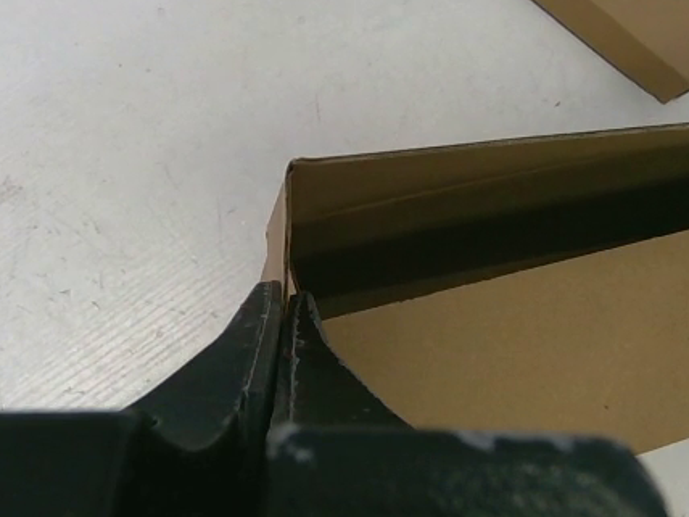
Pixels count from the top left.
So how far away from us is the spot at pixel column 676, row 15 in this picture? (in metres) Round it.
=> 0.41 m
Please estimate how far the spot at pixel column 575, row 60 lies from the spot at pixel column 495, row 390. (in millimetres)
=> 306 mm
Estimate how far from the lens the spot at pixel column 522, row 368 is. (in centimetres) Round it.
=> 19 cm
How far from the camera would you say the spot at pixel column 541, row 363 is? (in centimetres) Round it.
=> 19 cm
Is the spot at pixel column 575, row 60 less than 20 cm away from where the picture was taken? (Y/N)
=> N
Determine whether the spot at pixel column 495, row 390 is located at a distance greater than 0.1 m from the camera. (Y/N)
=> Y
